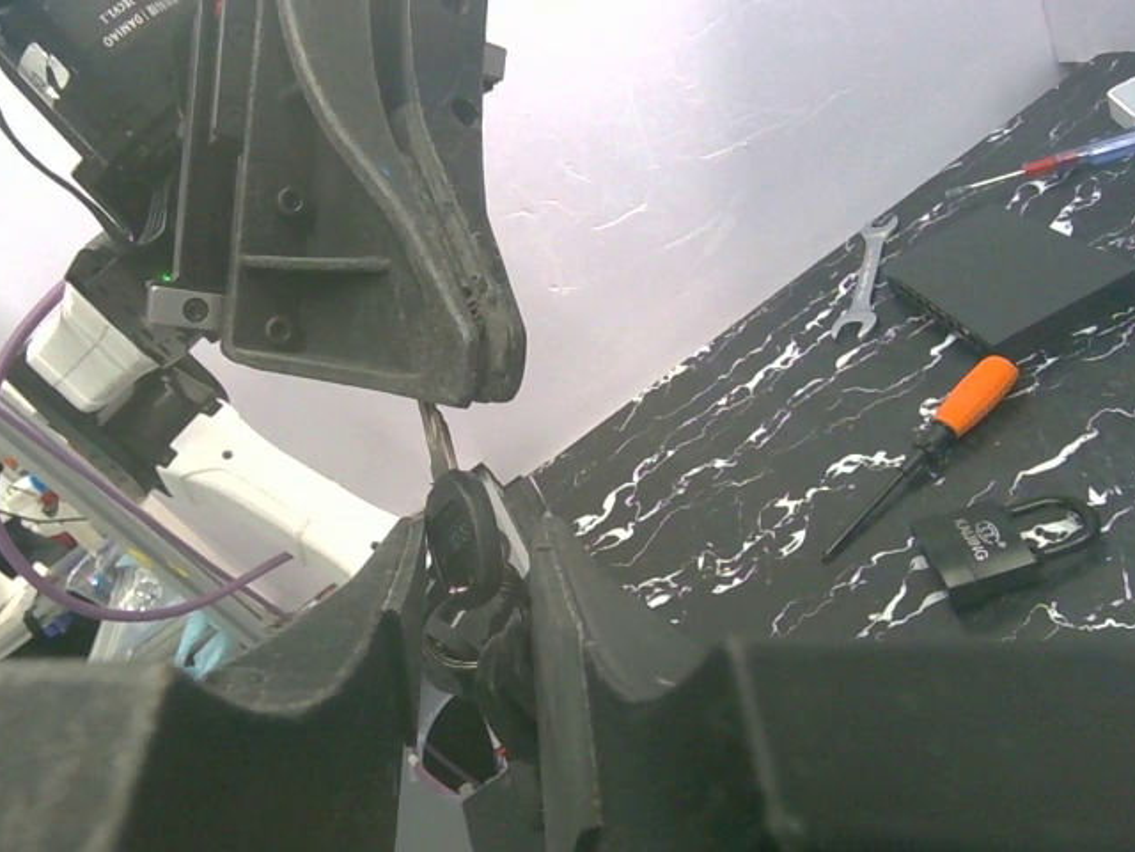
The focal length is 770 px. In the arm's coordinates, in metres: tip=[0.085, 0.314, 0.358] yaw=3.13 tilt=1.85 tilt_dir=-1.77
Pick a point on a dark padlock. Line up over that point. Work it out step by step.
Dark padlock: at (979, 554)
Going straight down, the gripper lands: below the image
Offset right in the image ≈ 0.137 m
Offset up in the image ≈ 0.207 m
Image right, in the arm's axes = (cos(yaw), sin(yaw)) = (cos(3.13), sin(3.13)) = (-1.000, 0.012)
Image up, in the arm's axes = (-sin(yaw), cos(yaw)) = (-0.012, -1.000)
Move = offset right * image right + offset up * image up = 0.137 * (-1.000, 0.012) + 0.207 * (-0.012, -1.000) = (-0.139, -0.205) m
Target = tip + move = (0.085, 0.314) + (-0.139, -0.205) = (-0.054, 0.109) m
Length of the move = sqrt((-0.139)^2 + (-0.205)^2) = 0.248 m
Lined up before the move (within 0.02 m)? 0.248 >= 0.02, so no
